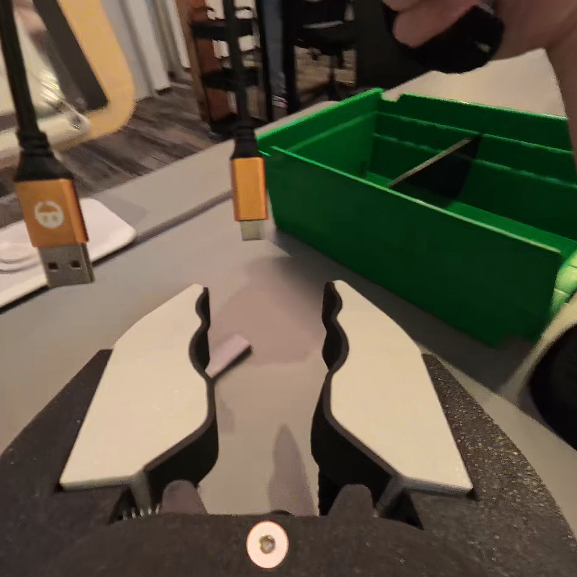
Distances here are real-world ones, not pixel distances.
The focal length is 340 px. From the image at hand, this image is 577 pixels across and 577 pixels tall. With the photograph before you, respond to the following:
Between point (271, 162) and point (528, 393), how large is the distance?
293 mm

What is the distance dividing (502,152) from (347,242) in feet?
0.660

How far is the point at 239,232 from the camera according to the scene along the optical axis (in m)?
0.412

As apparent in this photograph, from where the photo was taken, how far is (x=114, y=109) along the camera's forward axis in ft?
1.113

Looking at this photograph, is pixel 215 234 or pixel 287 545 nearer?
pixel 287 545

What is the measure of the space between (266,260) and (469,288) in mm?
197

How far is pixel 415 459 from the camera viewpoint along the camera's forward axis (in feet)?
0.212

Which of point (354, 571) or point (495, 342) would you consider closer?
point (354, 571)

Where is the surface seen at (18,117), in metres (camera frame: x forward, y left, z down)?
(0.086, 0.070, -0.044)

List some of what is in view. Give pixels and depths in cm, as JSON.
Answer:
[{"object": "orange USB-A plug", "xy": [53, 220], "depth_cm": 8.9}, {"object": "grey hub", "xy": [229, 355], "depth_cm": 27.0}, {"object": "green divided bin", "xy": [435, 220], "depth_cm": 23.9}, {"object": "orange USB-C plug", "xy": [248, 194], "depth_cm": 13.0}]

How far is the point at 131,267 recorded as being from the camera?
374 millimetres

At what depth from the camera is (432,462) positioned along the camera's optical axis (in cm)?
6.4

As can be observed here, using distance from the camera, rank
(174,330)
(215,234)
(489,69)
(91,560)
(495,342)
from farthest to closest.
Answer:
1. (489,69)
2. (215,234)
3. (495,342)
4. (174,330)
5. (91,560)

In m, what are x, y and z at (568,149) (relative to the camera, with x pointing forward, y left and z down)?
(0.338, -0.260, -0.128)

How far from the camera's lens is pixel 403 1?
0.502 ft

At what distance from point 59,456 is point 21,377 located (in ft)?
0.921

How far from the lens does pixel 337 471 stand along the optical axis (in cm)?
7.1

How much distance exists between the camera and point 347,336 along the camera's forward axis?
0.321 feet
